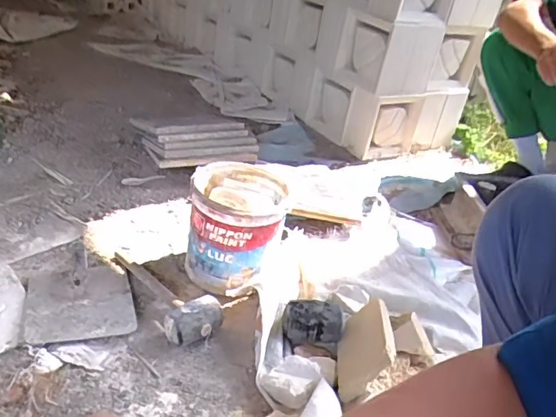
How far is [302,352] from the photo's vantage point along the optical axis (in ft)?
2.724

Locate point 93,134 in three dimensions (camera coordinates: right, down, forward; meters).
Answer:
(-0.509, -0.206, 1.396)

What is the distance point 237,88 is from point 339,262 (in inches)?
34.22

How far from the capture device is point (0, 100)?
4.755ft

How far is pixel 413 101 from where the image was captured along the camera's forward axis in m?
1.619

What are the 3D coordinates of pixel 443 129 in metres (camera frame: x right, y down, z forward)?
(0.602, -0.286, 1.847)

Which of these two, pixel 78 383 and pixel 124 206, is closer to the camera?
pixel 78 383

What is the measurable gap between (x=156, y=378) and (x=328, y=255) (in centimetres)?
50.1

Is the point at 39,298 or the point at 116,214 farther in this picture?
the point at 116,214

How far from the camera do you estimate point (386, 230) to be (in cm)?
122.1

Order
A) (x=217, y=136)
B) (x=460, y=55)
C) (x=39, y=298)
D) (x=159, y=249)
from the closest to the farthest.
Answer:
(x=39, y=298)
(x=159, y=249)
(x=217, y=136)
(x=460, y=55)

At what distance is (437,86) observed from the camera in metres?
1.673

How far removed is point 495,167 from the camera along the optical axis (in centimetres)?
197.4

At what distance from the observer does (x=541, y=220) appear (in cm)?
49.0

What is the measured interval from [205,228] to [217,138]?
0.464 metres

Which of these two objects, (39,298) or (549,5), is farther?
(549,5)

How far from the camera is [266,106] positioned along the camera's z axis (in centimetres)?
170.8

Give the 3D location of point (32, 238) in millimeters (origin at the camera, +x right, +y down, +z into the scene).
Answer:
(-482, 59, 991)

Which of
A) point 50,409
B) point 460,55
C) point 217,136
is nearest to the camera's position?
point 50,409

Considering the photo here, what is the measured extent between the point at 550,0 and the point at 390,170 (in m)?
0.660

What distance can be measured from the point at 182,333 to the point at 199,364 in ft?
0.184

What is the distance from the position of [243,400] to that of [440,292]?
1.591 feet

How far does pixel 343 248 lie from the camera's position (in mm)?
1151
